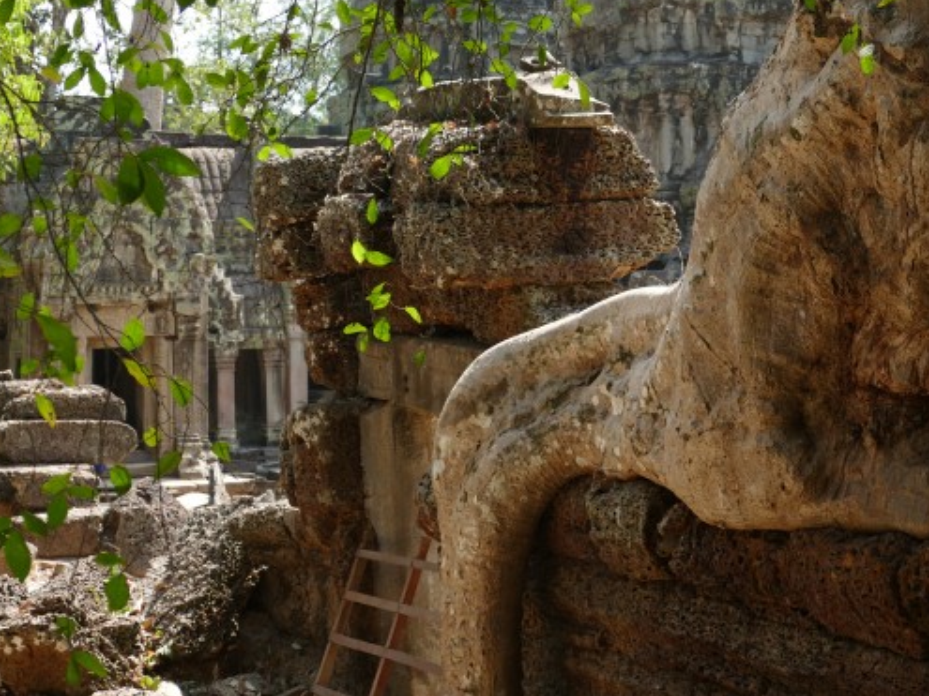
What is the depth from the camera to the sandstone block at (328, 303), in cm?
599.2
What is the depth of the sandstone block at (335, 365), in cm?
601.2
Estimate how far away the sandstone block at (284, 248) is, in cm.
598.0
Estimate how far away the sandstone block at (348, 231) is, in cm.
555.1
